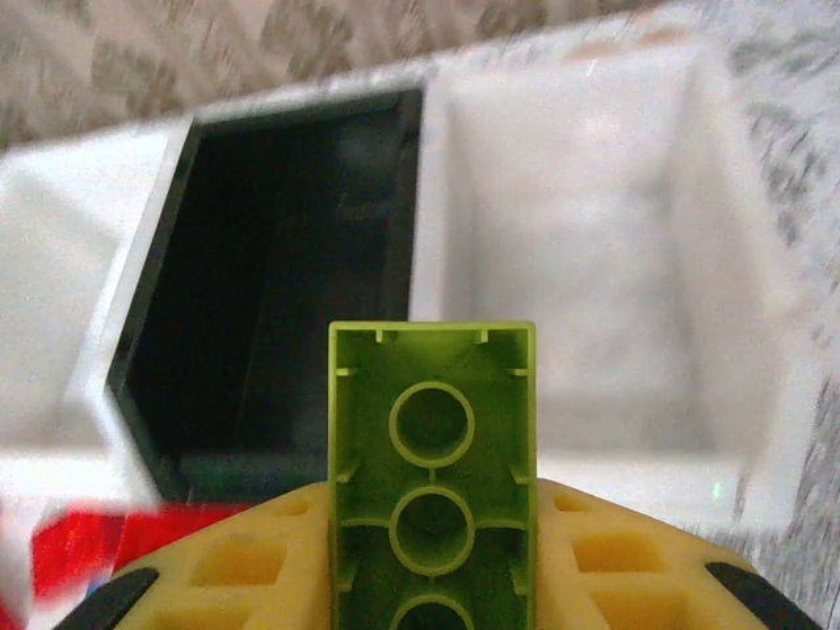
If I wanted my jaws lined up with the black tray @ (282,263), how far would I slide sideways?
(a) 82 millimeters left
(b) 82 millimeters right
a
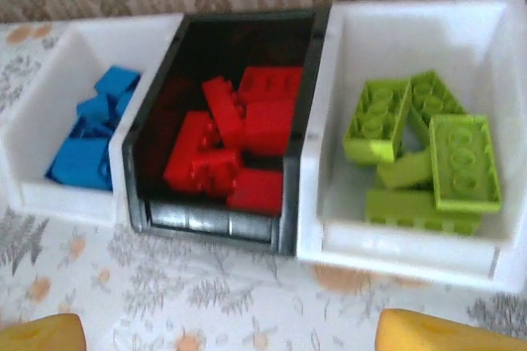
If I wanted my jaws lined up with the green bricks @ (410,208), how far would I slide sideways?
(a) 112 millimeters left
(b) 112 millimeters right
b
